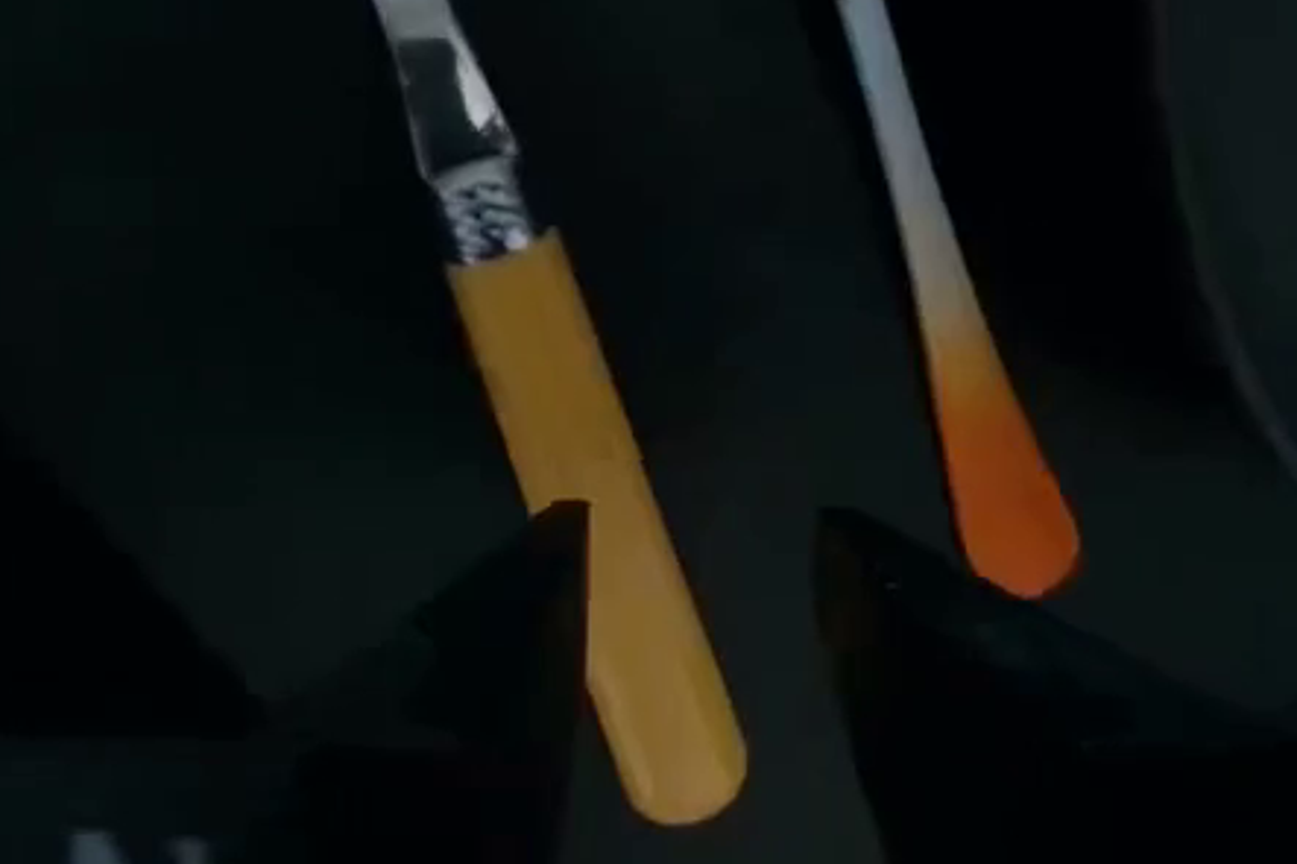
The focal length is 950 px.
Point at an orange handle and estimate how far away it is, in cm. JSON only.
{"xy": [657, 683], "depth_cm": 12.0}
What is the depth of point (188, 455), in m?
0.127
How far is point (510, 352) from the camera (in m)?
0.115
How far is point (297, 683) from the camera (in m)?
0.145
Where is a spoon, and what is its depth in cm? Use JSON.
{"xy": [507, 256], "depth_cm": 11.2}
